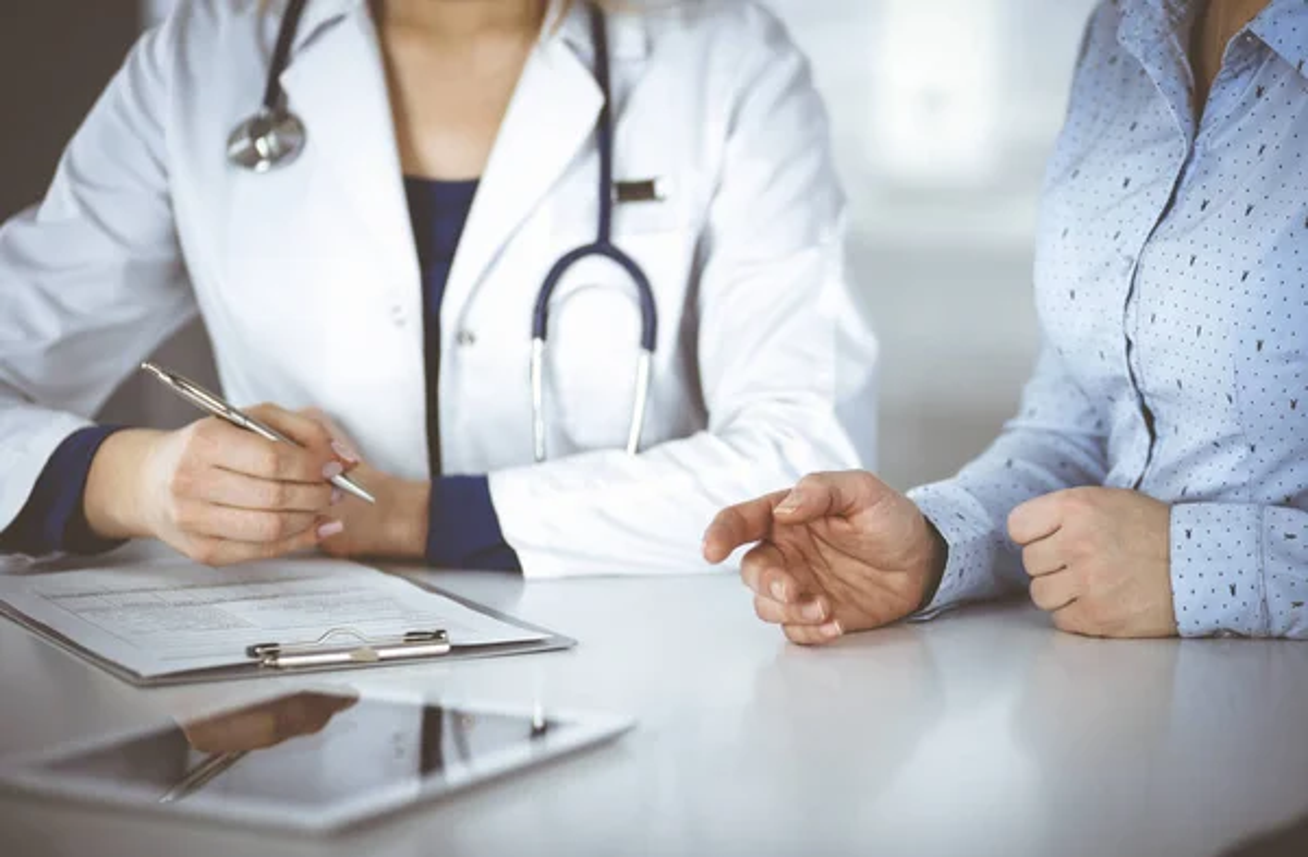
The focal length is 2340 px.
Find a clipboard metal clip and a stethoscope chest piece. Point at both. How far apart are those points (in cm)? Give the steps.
Clipboard metal clip: at (349, 650), depth: about 104.3 cm
Stethoscope chest piece: at (267, 140), depth: about 141.1 cm
Offset across the image: about 29.0 cm
Depth offset = 141.1 - 104.3 = 36.8 cm
Total distance = sqrt(offset across the image^2 + depth offset^2) = sqrt(29.0^2 + 36.8^2) = 46.9 cm
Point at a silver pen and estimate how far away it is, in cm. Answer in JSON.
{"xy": [238, 419], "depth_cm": 118.5}
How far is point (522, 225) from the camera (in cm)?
140.5
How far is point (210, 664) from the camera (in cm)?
101.9
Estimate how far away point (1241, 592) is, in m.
1.093
